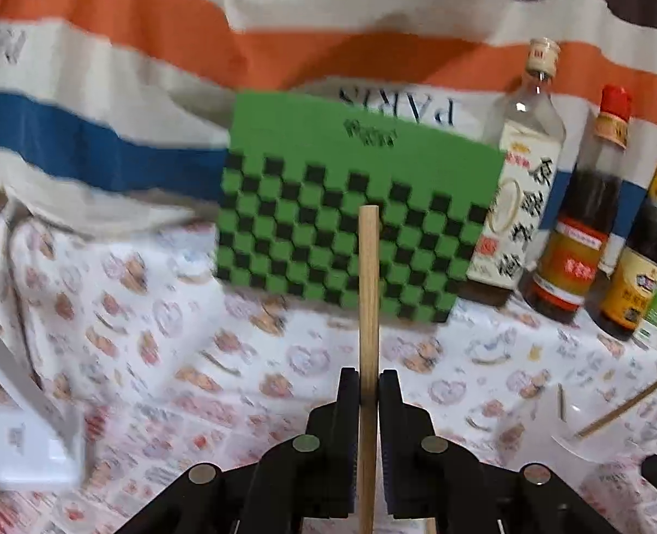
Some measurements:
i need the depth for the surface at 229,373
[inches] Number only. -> 11.2
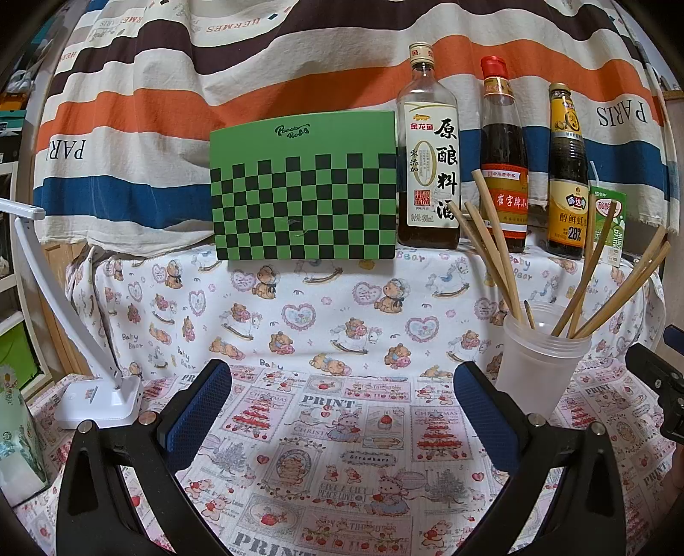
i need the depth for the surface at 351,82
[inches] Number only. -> 10.8
